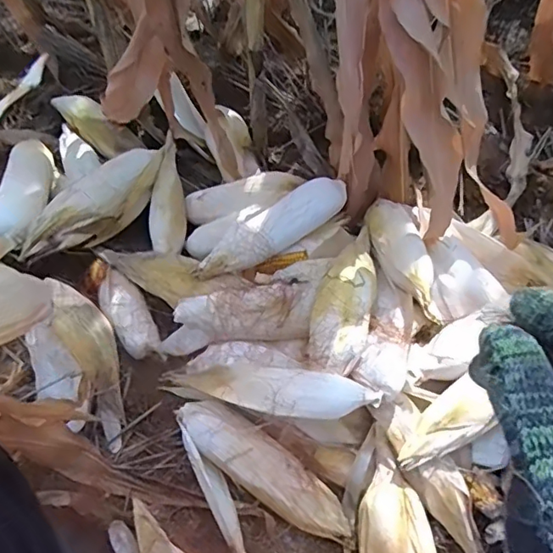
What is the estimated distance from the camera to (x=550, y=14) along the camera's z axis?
105.6cm

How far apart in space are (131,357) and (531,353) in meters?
0.64

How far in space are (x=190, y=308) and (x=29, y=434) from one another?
23.7cm

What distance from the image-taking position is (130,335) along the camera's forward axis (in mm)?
768

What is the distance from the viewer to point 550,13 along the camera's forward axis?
1054 millimetres

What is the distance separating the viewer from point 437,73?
2.052 ft

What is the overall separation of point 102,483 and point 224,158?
539 millimetres

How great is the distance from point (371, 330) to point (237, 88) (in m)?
0.68

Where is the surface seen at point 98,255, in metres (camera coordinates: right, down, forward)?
(-0.282, -0.033, 0.852)

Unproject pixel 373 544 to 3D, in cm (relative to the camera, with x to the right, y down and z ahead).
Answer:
(11.4, 31.6, 63.2)

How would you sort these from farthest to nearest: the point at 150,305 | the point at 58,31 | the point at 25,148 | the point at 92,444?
the point at 58,31 → the point at 25,148 → the point at 150,305 → the point at 92,444

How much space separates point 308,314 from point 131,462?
1.017 feet

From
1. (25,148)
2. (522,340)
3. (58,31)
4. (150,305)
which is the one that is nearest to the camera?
(522,340)

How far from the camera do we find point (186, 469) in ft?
2.31

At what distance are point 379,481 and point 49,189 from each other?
2.358ft

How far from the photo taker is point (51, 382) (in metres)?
0.73

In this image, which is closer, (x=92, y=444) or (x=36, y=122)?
(x=92, y=444)

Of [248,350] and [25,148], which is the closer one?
[248,350]

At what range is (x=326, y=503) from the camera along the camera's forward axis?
65.9 cm

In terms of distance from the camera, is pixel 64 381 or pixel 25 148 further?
pixel 25 148

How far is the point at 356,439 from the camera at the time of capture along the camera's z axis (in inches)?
26.84

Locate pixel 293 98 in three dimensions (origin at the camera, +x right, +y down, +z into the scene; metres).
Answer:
(0.037, -0.375, 1.132)

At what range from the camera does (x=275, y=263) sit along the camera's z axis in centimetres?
80.3
